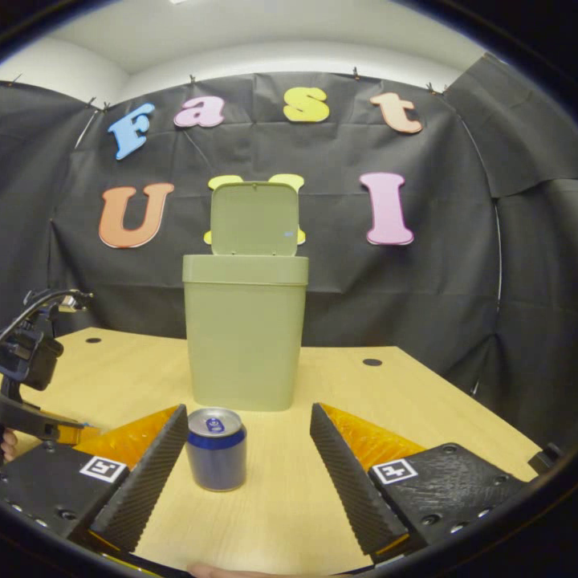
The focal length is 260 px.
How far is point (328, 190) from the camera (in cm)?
79.9
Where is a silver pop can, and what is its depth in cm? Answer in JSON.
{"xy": [217, 434], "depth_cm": 20.3}
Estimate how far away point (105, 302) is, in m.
0.887
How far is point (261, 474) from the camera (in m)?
0.244
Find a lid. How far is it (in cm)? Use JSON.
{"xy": [253, 219], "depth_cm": 53.3}
